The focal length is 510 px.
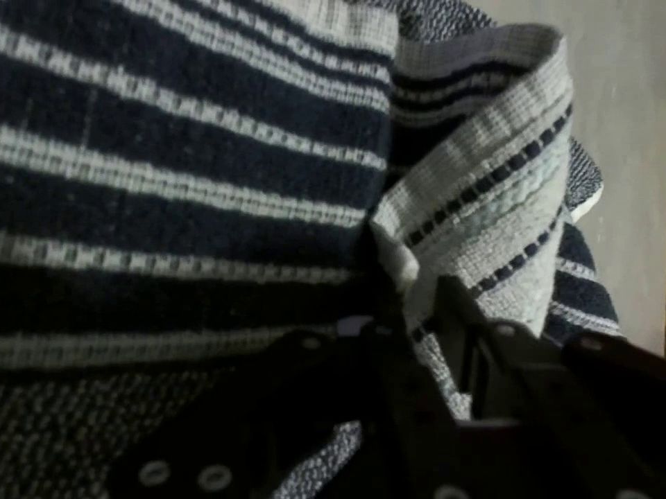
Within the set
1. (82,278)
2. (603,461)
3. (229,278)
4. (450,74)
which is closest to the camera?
(603,461)

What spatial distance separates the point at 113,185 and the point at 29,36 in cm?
3.2

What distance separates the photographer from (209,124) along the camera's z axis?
126 mm

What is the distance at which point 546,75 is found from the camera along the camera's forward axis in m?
0.156

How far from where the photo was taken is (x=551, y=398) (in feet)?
0.308

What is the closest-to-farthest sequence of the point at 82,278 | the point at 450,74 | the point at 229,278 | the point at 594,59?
the point at 82,278 < the point at 229,278 < the point at 450,74 < the point at 594,59

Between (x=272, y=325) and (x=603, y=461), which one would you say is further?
(x=272, y=325)

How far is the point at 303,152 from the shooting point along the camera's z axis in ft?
0.487

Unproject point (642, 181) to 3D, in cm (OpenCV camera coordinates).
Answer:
(28.9, -6.3, 48.1)

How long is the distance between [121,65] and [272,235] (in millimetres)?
56

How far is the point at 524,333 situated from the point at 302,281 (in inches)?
2.47

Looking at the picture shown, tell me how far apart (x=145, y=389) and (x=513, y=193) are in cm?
12.0

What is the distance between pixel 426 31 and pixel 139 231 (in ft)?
0.428

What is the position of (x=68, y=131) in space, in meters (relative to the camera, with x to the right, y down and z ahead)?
(-0.054, -0.024, 0.103)

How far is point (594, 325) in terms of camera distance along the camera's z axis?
21.8 centimetres

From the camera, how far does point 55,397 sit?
0.343 ft

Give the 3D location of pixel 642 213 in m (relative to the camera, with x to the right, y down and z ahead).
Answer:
(0.294, -0.034, 0.488)

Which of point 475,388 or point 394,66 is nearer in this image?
point 475,388

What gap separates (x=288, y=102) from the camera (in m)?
0.144

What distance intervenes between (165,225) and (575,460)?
9.5cm

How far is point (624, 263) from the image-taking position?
1.470 ft

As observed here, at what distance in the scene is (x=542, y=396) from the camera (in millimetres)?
95

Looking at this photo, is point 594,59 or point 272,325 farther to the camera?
point 594,59
